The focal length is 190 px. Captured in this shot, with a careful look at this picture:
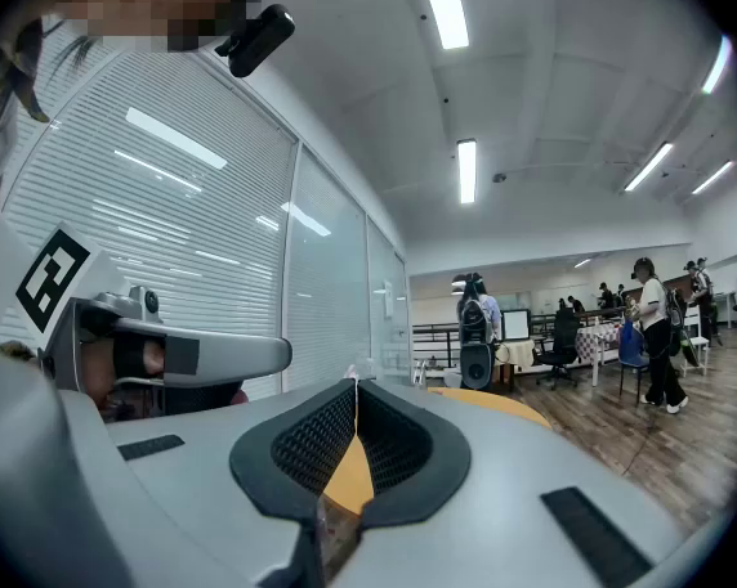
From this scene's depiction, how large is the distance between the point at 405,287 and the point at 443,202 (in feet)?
6.564

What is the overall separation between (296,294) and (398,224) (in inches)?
123.31

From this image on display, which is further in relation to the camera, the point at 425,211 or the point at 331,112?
the point at 425,211

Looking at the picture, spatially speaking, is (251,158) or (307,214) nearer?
(251,158)

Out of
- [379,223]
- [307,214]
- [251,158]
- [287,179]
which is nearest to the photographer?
[251,158]

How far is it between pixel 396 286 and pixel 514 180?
3136mm

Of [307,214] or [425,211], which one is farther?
[425,211]

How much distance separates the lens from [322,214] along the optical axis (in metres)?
1.287

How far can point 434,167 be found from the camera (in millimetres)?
2821

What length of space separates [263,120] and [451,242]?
12.360ft

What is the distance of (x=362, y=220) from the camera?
1965 millimetres

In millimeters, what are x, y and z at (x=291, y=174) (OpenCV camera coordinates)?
(-457, -722, 999)

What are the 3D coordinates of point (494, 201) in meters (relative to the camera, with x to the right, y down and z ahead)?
(2.650, -1.899, 3.453)

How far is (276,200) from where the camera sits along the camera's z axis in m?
0.909

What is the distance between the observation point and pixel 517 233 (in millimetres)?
3281

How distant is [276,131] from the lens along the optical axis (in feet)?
2.955

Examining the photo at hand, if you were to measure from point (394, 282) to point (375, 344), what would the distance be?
1235 millimetres

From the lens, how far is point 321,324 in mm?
1182

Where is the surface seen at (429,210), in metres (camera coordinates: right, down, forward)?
(1.349, -1.809, 3.943)

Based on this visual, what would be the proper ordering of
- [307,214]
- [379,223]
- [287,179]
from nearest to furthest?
[287,179], [307,214], [379,223]

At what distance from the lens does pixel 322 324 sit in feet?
3.928

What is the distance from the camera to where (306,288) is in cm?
107.4

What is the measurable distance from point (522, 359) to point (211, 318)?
3150 mm
